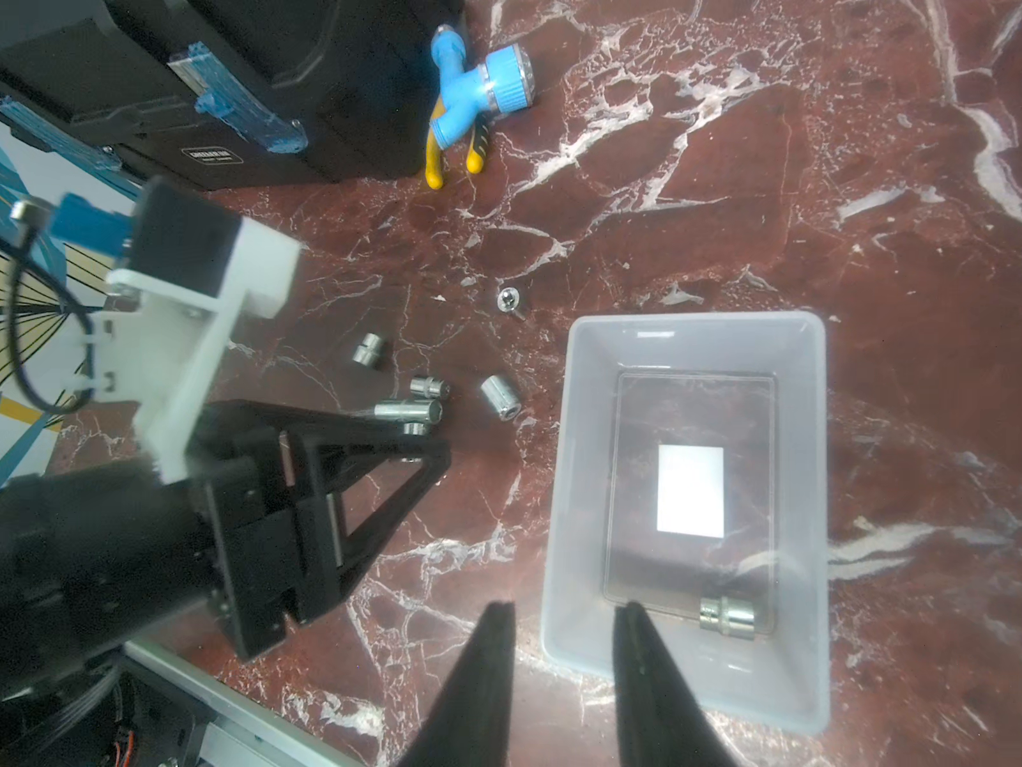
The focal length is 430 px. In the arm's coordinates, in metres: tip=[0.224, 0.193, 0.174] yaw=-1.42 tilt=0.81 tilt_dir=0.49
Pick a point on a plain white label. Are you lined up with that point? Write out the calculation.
Plain white label: at (688, 467)
Where the gripper would land, going straight down: (658, 559)
Error right in the image ≈ 0.020 m
Error up in the image ≈ 0.046 m
Image right, in the arm's axes = (cos(yaw), sin(yaw)) = (cos(-1.42), sin(-1.42)) = (0.150, -0.989)
Image up, in the arm's axes = (-sin(yaw), cos(yaw)) = (0.989, 0.150)
Move = error right · image right + error up · image up = 0.020 · (0.150, -0.989) + 0.046 · (0.989, 0.150) = (0.048, -0.013) m
Goal = tip + move = (0.224, 0.193) + (0.048, -0.013) = (0.272, 0.180) m
Length of the move = √(0.048² + (-0.013)²) = 0.050 m
Lined up (within 0.02 m)? 0.050 ≥ 0.02, so no
